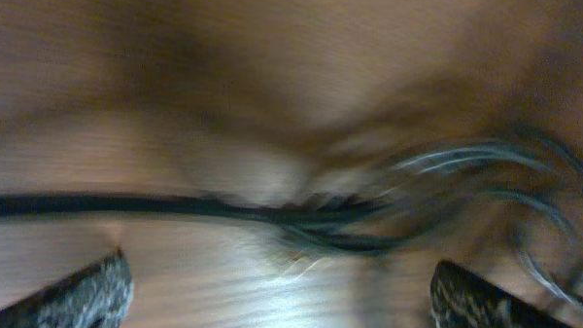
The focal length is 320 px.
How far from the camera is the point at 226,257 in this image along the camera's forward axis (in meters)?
0.110

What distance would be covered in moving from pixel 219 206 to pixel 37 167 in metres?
0.050

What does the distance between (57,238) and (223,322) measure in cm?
6.4

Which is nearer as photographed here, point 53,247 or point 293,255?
point 53,247

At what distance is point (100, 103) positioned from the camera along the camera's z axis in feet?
0.266

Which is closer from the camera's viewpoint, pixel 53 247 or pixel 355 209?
pixel 53 247

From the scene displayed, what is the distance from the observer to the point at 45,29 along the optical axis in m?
0.072

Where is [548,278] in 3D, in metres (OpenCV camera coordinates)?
(0.163, 0.073, 0.201)

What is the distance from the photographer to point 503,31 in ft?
0.404

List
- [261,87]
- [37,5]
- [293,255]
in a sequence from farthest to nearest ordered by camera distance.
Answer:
[293,255]
[261,87]
[37,5]

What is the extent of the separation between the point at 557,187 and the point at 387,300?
113 mm

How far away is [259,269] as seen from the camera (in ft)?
0.383

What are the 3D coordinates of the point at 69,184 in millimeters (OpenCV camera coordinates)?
(-61, 6, 84)

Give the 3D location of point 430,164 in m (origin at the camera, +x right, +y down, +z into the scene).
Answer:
(0.058, 0.000, 0.131)

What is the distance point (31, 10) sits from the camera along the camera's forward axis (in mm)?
70

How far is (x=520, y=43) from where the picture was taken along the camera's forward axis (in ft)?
0.420

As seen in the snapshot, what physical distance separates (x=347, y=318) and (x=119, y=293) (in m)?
0.099

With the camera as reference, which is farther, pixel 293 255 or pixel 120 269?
pixel 293 255

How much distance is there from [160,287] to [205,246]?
0.020 metres

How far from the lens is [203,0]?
8.2cm

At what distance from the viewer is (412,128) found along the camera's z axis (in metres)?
0.122

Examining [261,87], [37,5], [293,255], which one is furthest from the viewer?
[293,255]
